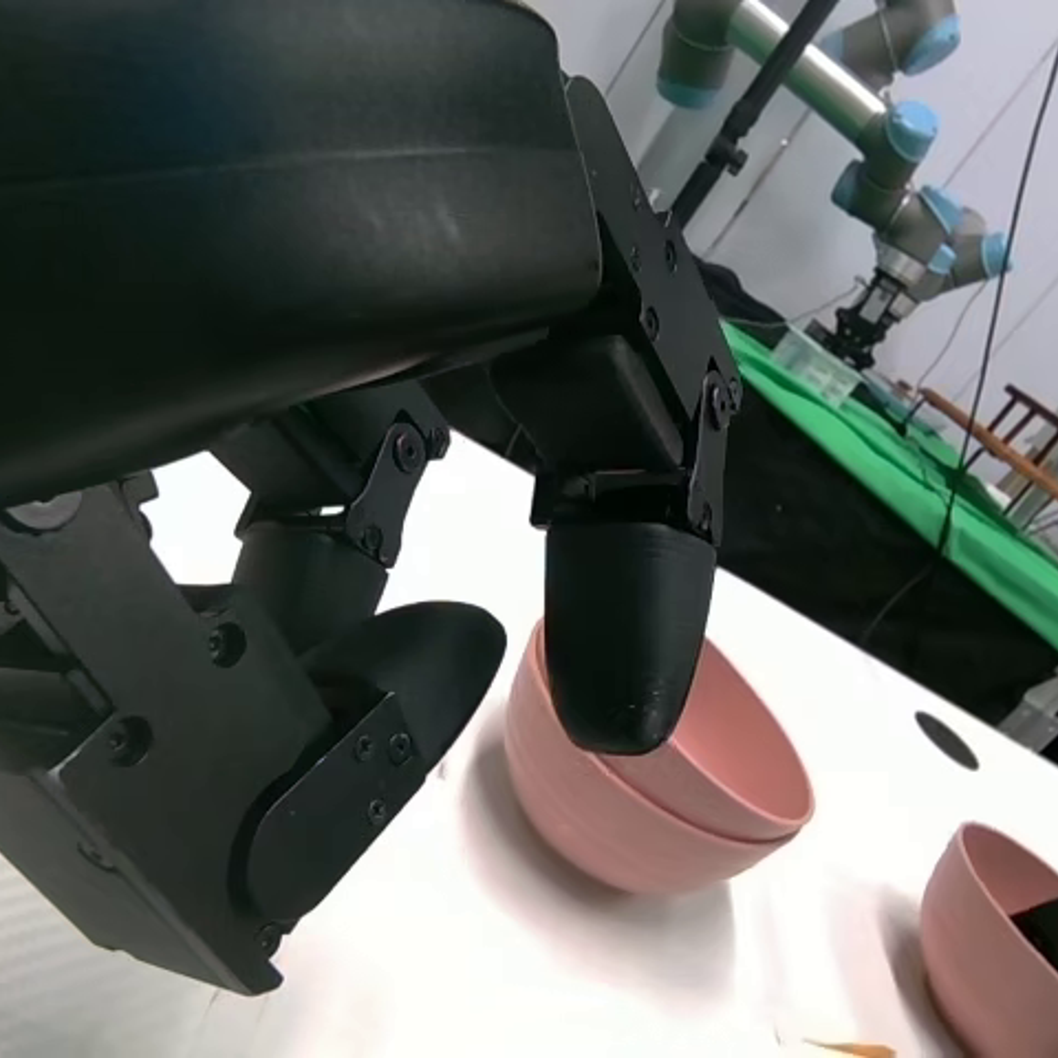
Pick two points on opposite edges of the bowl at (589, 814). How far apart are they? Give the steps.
Real size ≈ 8.9 cm
Edges: (507, 705), (717, 880)
Size in the image = sqrt((717 - 507)^2 + (880 - 705)^2) = 273 px
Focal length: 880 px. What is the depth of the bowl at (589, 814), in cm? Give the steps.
Distance = focal length * real size / size in the image = 880 * 8.9 / 273 = 28.7 cm
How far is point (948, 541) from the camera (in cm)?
103.3
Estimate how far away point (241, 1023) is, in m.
0.196
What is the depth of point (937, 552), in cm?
104.0
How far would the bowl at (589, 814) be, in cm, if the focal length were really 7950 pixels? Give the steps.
Distance = focal length * real size / size in the image = 7950 * 8.9 / 273 = 259.2 cm
